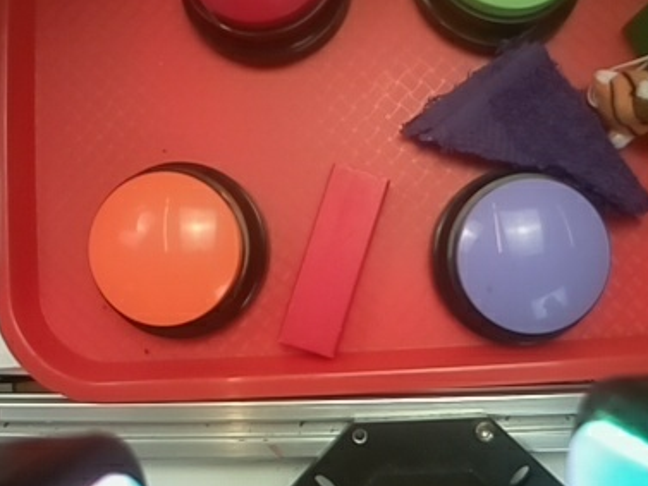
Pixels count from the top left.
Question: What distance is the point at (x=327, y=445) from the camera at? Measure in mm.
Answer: 278 mm.

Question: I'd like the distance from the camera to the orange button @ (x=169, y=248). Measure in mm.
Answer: 264 mm.

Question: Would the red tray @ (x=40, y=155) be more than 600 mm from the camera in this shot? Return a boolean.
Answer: False

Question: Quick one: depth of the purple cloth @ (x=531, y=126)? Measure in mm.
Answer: 275 mm.

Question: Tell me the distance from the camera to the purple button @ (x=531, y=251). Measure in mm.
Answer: 252 mm.

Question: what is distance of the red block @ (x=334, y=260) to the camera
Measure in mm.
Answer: 280 mm.

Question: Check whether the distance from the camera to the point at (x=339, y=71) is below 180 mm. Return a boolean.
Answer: False

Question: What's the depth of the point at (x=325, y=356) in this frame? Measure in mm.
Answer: 278 mm.

